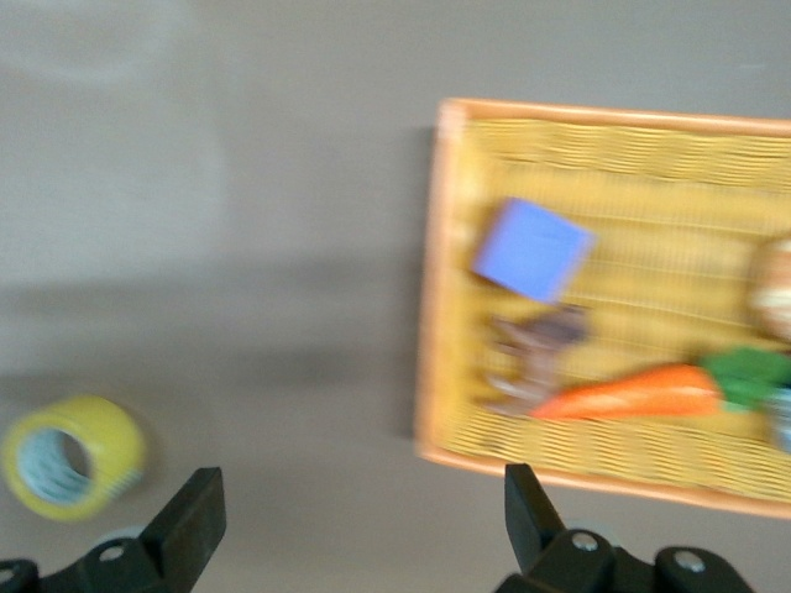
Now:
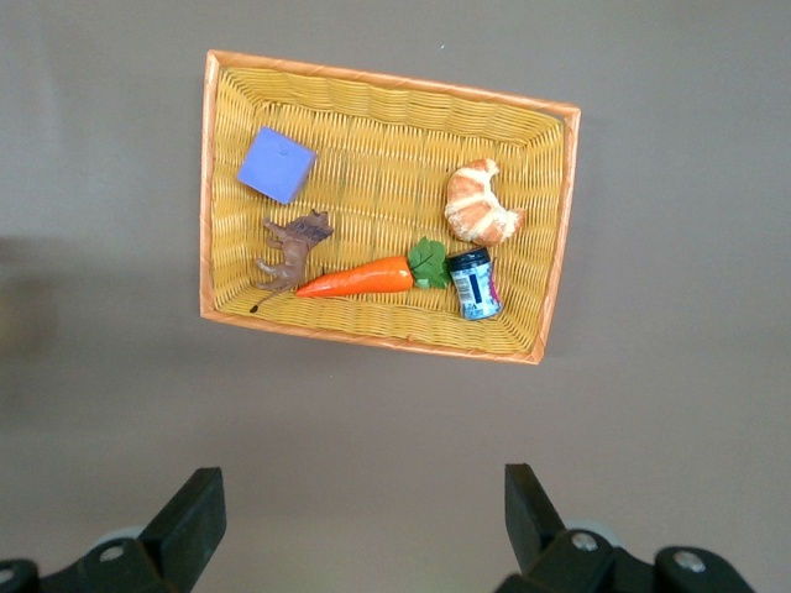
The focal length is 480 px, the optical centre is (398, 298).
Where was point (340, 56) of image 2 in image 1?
[599, 93]
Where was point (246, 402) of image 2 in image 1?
[455, 551]
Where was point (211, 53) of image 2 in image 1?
[454, 103]
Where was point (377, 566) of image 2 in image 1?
out of view
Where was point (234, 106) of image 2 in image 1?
[469, 171]
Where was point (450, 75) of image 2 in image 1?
[761, 108]
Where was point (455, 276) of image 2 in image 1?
[778, 395]
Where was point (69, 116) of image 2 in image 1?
[241, 192]
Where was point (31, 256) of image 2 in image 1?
[190, 364]
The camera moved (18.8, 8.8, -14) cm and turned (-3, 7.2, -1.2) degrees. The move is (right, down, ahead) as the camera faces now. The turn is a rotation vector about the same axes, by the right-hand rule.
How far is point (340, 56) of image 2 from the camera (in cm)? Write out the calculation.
In image 1: (599, 93)
Lens distortion: small
Corrected for the turn = (599, 93) rotated by (3, -7.2, 1.2) degrees = (539, 76)
Parallax in x = 539 - 340 = 199 px
Pixels from centre = 539 - 398 = 141 px
Depth = (focal length · move right - pixels from centre · move ahead) / parallax = (480 · 18.8 - 141 · (-14)) / 199 = (9024 - (-1974)) / 199 = 10998 / 199 = 55.3 cm
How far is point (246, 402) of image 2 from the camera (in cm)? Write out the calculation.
In image 1: (455, 551)
Lens distortion: small
Corrected for the turn = (455, 551) rotated by (3, -7.2, 1.2) degrees = (389, 519)
Parallax in x = 389 - 246 = 143 px
Pixels from centre = 389 - 398 = -9 px
Depth = (focal length · move right - pixels from centre · move ahead) / parallax = (480 · 18.8 - (-9) · (-14)) / 143 = (9024 - 126) / 143 = 8898 / 143 = 62.2 cm
